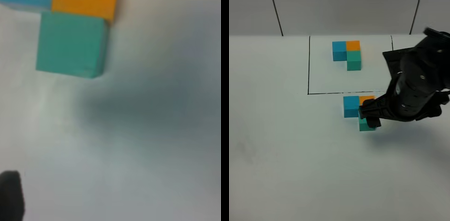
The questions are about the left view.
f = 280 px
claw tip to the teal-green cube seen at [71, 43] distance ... 0.10 m.
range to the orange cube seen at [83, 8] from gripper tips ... 0.11 m.
